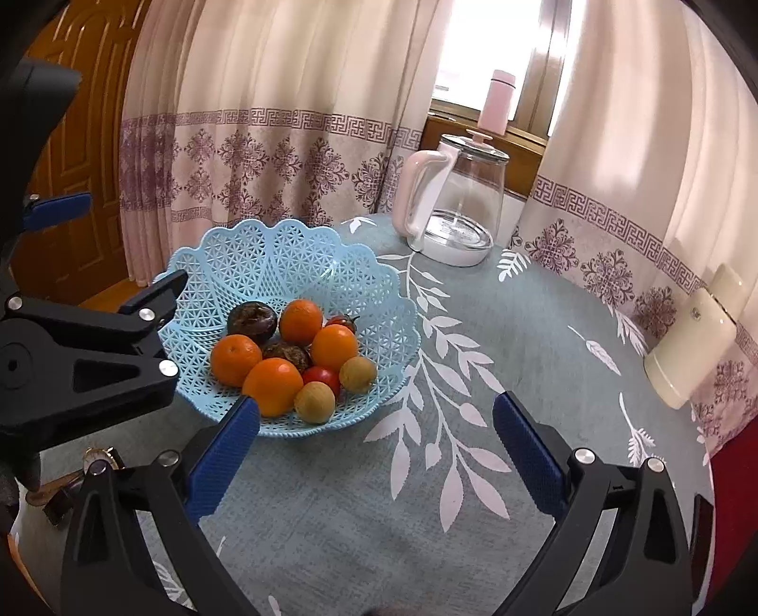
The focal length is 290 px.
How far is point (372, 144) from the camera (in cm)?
56.4
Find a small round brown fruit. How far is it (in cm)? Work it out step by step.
Location: (359, 371)
Edges: (348, 390), (366, 358)
Span in pixels = sqrt((366 - 348)^2 + (390 - 358)^2) = 37 px
Physical span: about 2.6 cm
Distance from the camera = focal length * physical span / span in pixels = 290 * 2.6 / 37 = 20.4 cm
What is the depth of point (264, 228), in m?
0.271
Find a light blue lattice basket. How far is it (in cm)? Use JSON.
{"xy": [248, 261], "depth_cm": 26.9}
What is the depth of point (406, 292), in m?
0.349
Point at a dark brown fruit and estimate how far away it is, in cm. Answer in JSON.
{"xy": [254, 319], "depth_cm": 22.1}
